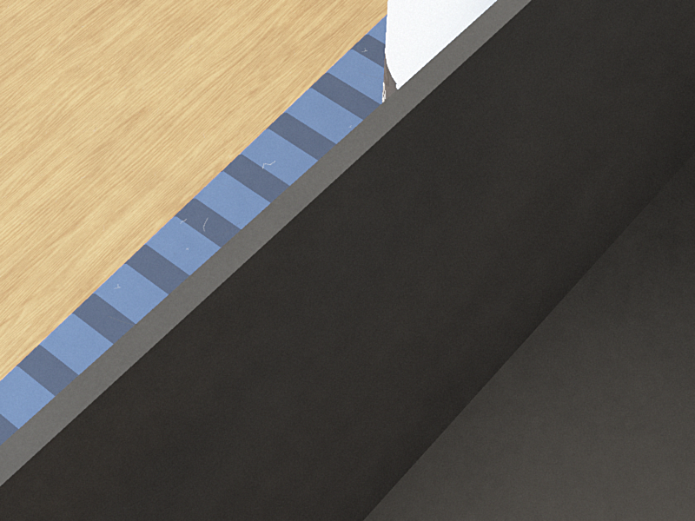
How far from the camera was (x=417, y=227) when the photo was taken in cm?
26.4

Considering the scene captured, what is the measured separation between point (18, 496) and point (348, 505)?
0.197 meters

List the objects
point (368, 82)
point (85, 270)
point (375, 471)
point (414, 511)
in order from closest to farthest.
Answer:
point (375, 471)
point (414, 511)
point (368, 82)
point (85, 270)

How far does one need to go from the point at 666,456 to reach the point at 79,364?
0.220 meters

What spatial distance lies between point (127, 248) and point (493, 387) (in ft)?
3.257

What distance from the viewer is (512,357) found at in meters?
0.436

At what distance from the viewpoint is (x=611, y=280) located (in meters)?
0.455

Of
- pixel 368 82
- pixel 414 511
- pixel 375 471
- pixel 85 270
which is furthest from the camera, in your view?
pixel 85 270

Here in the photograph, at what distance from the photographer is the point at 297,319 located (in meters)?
0.239

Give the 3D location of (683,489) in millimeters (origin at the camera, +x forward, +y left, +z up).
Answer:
(409, -119, -81)

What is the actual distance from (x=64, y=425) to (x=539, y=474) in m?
0.258

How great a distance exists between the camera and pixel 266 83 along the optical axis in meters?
1.506

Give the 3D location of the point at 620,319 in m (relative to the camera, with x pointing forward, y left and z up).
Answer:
(0.445, -0.105, -0.023)

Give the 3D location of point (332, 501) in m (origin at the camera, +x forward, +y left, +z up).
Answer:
(0.351, 0.005, -0.073)

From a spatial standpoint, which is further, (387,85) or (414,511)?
(414,511)

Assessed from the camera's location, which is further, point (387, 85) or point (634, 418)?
point (634, 418)

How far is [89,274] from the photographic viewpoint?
134.9 centimetres

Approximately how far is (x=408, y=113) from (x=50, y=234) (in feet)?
3.983

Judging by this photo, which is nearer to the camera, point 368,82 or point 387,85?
point 387,85

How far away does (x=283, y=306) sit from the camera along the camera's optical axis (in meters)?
0.228

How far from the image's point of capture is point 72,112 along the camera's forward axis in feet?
4.846

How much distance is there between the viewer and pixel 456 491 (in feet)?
1.339

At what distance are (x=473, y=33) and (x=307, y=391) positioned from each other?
0.304ft
